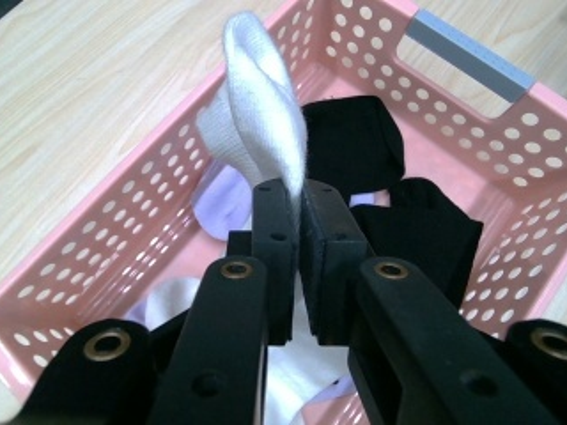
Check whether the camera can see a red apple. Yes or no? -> no
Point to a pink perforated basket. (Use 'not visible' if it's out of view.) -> (103, 239)
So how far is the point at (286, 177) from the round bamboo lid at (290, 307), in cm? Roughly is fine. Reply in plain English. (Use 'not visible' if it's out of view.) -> not visible
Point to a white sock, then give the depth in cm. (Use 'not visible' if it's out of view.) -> (263, 124), 11 cm
